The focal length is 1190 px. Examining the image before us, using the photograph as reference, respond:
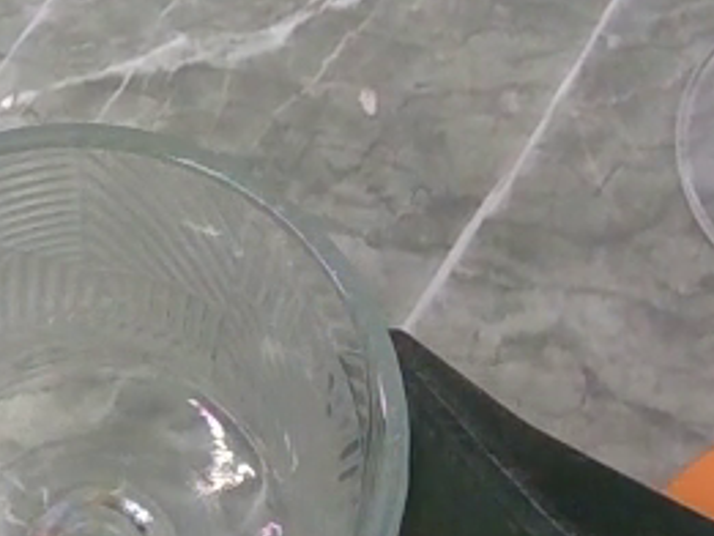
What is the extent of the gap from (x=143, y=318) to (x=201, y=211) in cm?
1.7

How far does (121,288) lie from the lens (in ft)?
0.460

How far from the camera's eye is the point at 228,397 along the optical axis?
144 millimetres

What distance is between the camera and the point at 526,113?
0.874 feet

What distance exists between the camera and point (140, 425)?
0.145m

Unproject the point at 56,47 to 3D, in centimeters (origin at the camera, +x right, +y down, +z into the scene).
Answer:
(-6.8, -4.9, 25.7)

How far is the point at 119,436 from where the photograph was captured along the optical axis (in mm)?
144

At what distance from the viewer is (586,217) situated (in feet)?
0.864

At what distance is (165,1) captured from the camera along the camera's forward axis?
0.262 meters

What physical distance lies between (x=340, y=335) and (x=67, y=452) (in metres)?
0.039

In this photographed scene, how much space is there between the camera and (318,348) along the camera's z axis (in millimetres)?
132

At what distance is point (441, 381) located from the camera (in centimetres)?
12.6

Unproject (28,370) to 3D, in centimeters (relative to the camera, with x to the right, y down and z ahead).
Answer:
(-4.0, 1.3, 14.1)

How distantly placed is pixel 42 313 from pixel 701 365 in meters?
0.161

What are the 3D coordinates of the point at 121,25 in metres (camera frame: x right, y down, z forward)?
(-0.053, -0.054, 0.260)
